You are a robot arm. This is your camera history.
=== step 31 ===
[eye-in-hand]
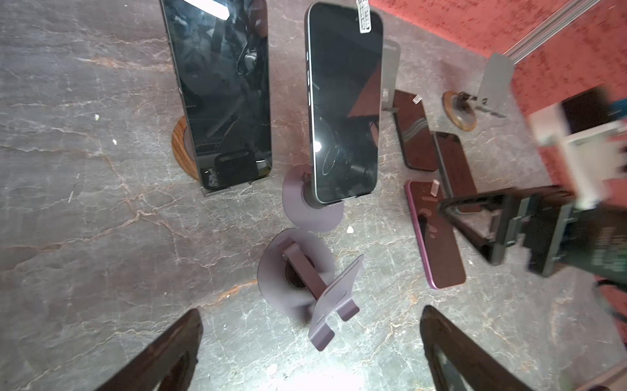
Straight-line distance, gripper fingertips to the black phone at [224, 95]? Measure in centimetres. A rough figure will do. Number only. 17
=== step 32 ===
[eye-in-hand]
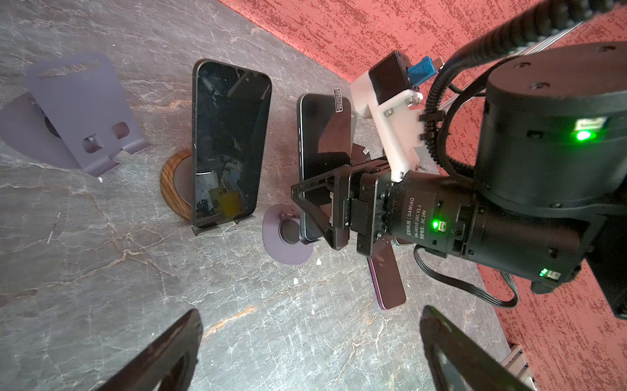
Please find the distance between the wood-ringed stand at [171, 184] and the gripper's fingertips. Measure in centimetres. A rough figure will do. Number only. 22
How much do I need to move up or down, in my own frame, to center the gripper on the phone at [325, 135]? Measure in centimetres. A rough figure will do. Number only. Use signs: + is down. -3
